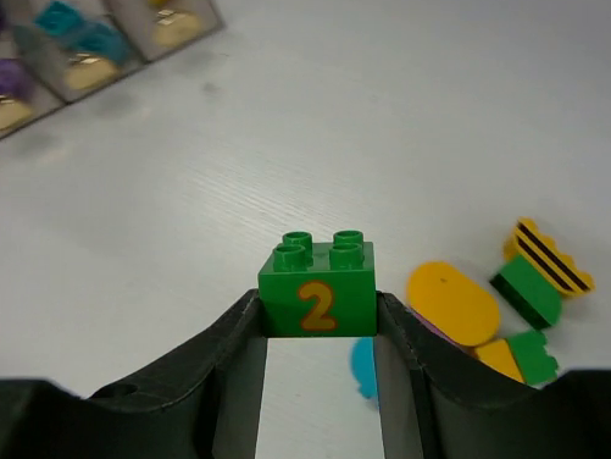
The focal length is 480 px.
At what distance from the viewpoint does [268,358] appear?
33.9 cm

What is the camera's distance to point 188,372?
0.277 feet

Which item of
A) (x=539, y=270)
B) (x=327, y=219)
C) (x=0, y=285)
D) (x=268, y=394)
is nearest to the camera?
(x=539, y=270)

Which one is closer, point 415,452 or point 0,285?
point 415,452

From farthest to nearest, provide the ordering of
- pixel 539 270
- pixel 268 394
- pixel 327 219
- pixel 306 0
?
pixel 306 0, pixel 327 219, pixel 268 394, pixel 539 270

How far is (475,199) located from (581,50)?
154mm

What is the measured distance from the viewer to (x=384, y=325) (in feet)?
0.39

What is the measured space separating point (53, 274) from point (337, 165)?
0.24 meters

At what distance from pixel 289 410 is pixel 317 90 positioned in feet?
0.82

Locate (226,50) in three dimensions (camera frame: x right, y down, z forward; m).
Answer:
(-0.070, -0.157, 0.425)

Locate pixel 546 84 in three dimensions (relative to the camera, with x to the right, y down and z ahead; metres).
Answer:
(0.188, -0.113, 0.368)

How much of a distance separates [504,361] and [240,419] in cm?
23.2

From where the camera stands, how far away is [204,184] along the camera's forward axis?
389mm

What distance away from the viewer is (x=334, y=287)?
0.13 metres

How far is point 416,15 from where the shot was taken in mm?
406

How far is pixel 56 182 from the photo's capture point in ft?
1.35

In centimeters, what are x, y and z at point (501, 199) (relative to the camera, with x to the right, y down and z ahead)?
(14.3, -2.2, 34.6)

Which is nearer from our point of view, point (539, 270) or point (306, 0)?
point (539, 270)

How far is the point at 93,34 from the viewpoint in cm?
38.6

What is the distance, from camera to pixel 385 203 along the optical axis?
0.36 m

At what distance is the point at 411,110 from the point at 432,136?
0.03 meters

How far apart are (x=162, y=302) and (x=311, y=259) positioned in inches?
10.07
